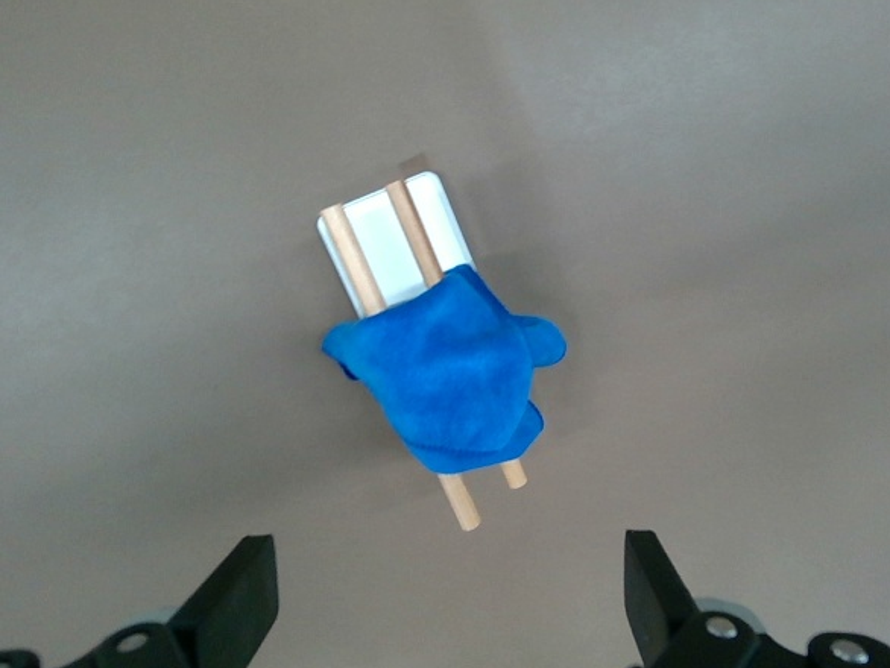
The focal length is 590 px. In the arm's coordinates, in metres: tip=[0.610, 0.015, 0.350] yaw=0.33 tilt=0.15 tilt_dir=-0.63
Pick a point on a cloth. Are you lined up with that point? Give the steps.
Cloth: at (447, 360)
Where the gripper would land: (444, 345)
Gap right in the image ≈ 0.001 m
Gap up in the image ≈ -0.010 m
Image right, in the arm's axes = (cos(yaw), sin(yaw)) = (cos(0.33), sin(0.33)) = (0.946, 0.324)
Image up, in the arm's axes = (-sin(yaw), cos(yaw)) = (-0.324, 0.946)
Move = gap right × image right + gap up × image up = 0.001 × (0.946, 0.324) + (-0.010) × (-0.324, 0.946) = (0.004, -0.009) m
Target = tip + move = (0.610, 0.015) + (0.004, -0.009) = (0.614, 0.006) m
Length of the move = √(0.004² + (-0.009)²) = 0.010 m
Lined up (within 0.02 m)? 0.010 < 0.02, so yes
